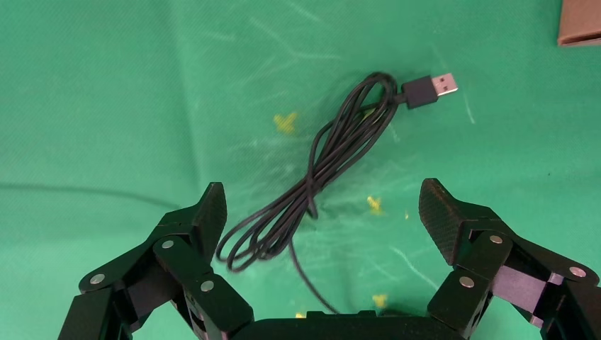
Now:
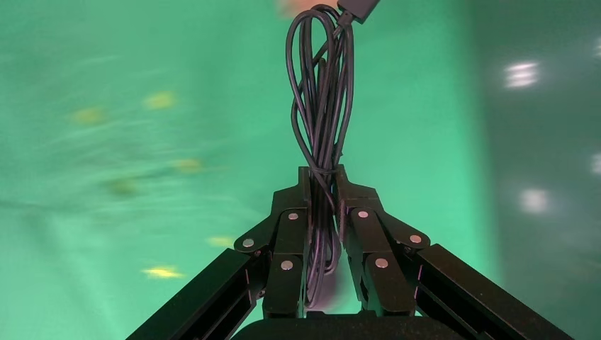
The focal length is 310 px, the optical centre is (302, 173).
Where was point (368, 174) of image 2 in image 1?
[564, 247]
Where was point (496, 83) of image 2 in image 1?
out of view
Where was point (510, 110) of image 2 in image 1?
out of view
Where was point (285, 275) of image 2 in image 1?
on the gripper
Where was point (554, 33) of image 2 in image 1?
out of view
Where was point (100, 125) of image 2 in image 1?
[283, 130]
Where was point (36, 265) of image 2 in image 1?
hidden
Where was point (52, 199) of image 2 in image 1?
hidden
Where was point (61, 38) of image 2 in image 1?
[269, 16]
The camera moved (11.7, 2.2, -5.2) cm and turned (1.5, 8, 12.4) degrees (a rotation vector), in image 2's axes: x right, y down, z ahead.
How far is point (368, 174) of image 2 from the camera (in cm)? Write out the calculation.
Match in image 1: (564, 247)
Lens distortion: small
Without the rotation = (564, 247) rotated by (-1.5, -8, -12.4) degrees = (508, 200)
Shift in x = 508 - 368 = 140 px
Pixels from centre = 508 - 302 = 206 px
Depth = (focal length * move right - pixels from centre * move ahead) / shift = (310 * 11.7 - 206 * (-5.2)) / 140 = (3627 - (-1071.2)) / 140 = 4698.2 / 140 = 33.6 cm
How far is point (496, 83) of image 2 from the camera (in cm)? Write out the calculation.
Match in image 1: out of view, so can't triangulate
Estimated depth: about 36.3 cm
